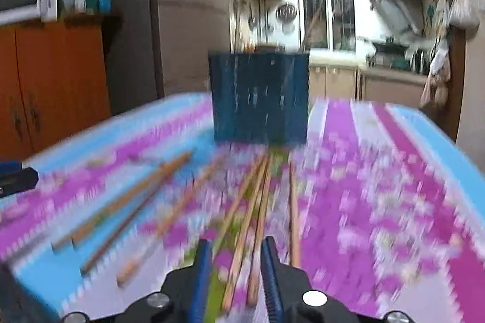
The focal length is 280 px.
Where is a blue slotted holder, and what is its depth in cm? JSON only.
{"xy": [258, 91], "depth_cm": 36.1}
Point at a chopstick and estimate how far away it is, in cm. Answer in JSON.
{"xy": [166, 170], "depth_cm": 33.9}
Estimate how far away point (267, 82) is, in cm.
35.0
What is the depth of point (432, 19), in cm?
133.8
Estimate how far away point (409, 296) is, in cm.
14.5
